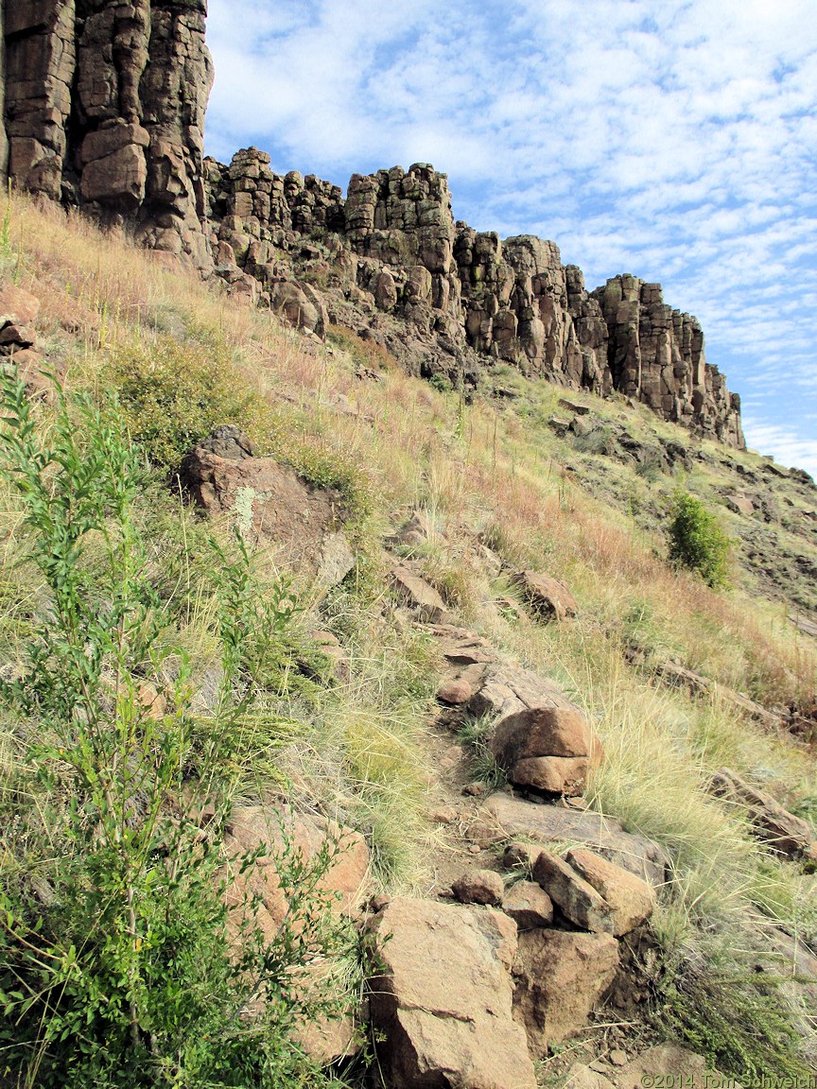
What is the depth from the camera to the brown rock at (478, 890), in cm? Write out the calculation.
Opposite edges: (451, 888), (504, 888)
Physical size across the view ~ 20.0 cm
Apparent size = 504 - 451 = 53 px
Focal length ~ 630 px
Depth = focal length * physical size / apparent size = 630 * 20.0 / 53 = 237.7 cm
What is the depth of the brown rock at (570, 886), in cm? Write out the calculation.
Opposite edges: (534, 862), (604, 928)
Physical size across the view ~ 35.0 cm
Apparent size = sqrt((604 - 534)**2 + (928 - 862)**2) = 96 px
Depth = focal length * physical size / apparent size = 630 * 35.0 / 96 = 229.7 cm
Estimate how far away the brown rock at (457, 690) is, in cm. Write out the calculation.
Opposite edges: (436, 692), (474, 692)
Physical size across the view ~ 23.4 cm
Apparent size = 474 - 436 = 38 px
Depth = focal length * physical size / apparent size = 630 * 23.4 / 38 = 387.9 cm
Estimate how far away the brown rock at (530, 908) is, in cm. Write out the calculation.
Opposite edges: (501, 905), (553, 905)
Physical size across the view ~ 18.7 cm
Apparent size = 553 - 501 = 52 px
Depth = focal length * physical size / apparent size = 630 * 18.7 / 52 = 226.6 cm
